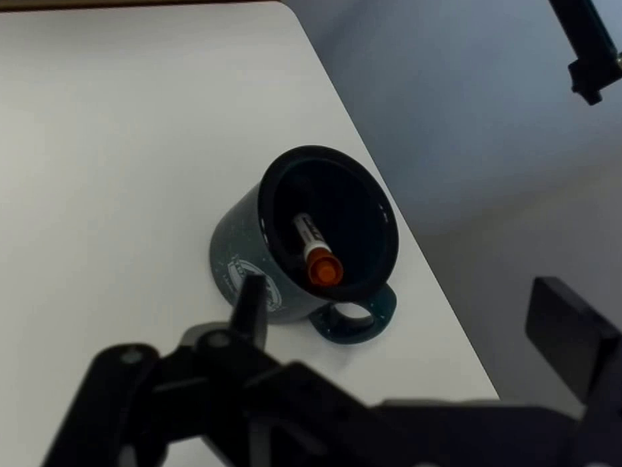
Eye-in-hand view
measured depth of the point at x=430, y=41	107 centimeters
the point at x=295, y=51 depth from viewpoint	47 centimeters
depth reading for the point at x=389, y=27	112 centimeters
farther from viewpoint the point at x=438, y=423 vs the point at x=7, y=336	The point at x=7, y=336
